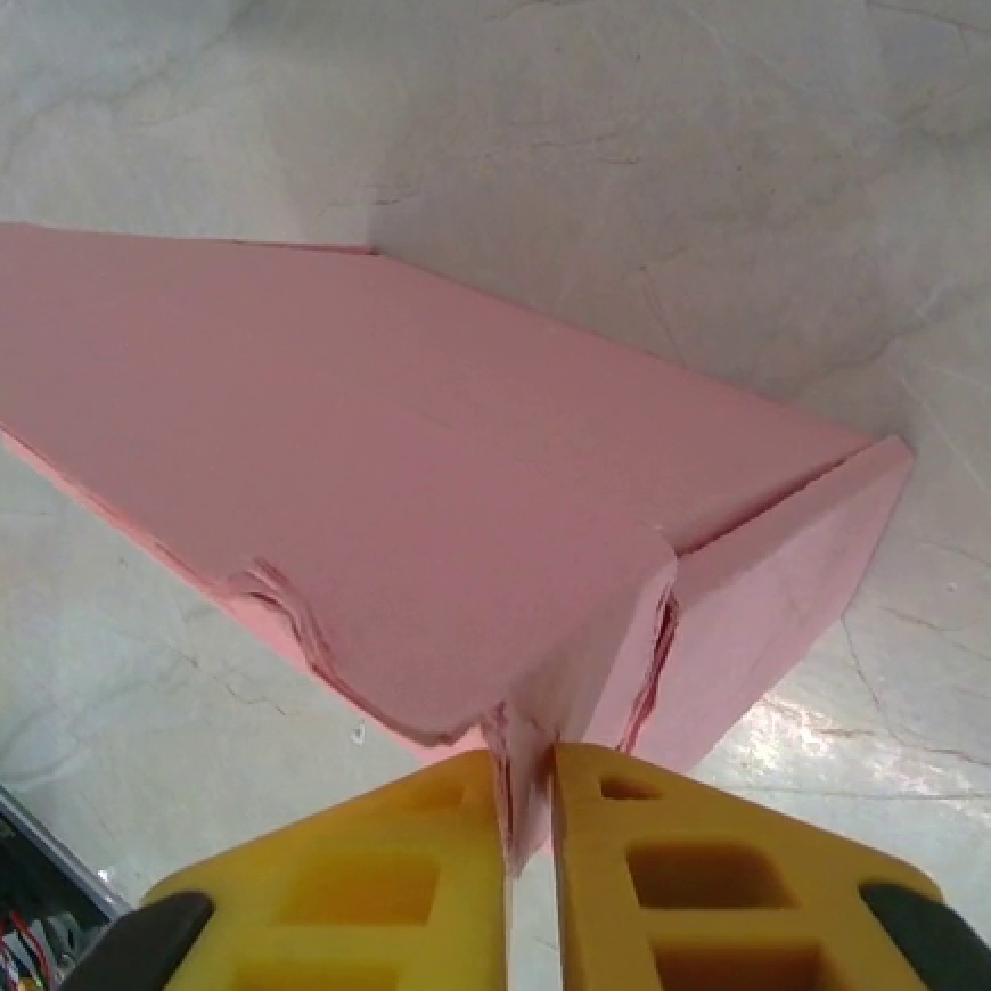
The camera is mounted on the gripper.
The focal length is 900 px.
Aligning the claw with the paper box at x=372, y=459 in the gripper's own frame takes 2.0 cm left and 2.3 cm up.
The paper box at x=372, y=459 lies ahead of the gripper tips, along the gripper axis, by 3.2 cm.
